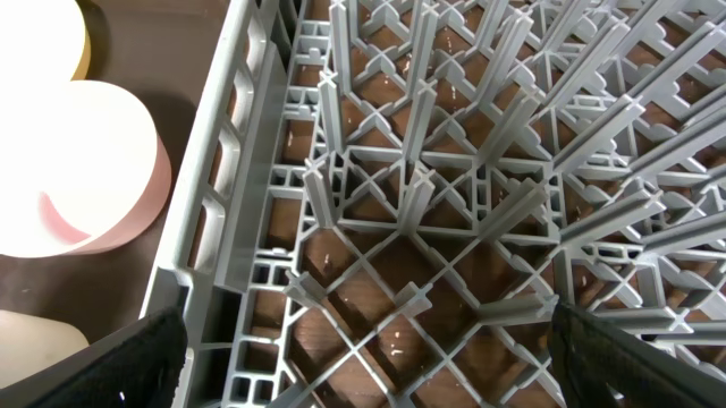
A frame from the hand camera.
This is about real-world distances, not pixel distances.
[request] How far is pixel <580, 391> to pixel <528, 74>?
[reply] 251 mm
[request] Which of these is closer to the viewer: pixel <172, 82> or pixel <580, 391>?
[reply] pixel <580, 391>
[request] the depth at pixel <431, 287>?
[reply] 222 mm
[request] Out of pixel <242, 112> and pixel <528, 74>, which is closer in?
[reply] pixel <242, 112>
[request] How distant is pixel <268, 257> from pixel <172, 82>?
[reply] 177 mm
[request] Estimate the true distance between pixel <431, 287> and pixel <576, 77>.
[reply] 172 mm
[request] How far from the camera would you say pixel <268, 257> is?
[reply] 238 mm
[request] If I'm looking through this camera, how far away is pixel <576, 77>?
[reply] 247 mm
